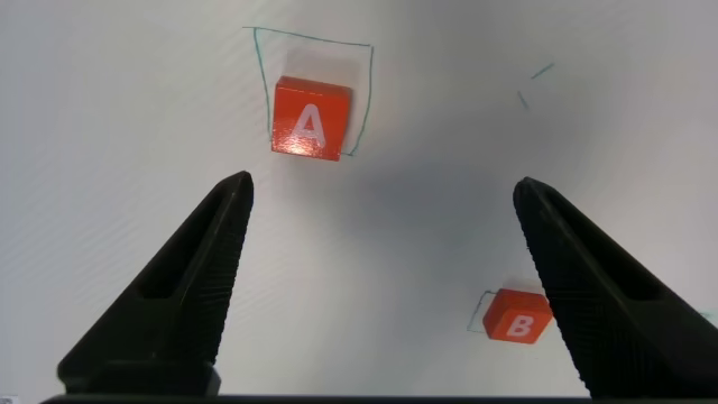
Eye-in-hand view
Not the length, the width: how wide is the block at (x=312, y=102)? 1.2 in
